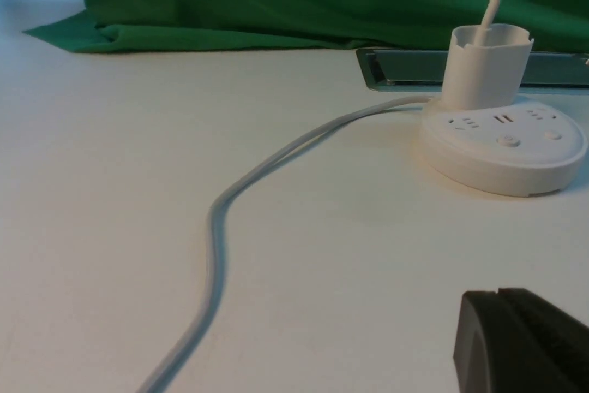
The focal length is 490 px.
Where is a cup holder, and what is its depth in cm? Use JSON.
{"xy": [484, 66], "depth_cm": 40.5}
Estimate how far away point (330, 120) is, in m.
0.477
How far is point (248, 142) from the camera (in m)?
0.441
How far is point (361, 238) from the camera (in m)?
0.345
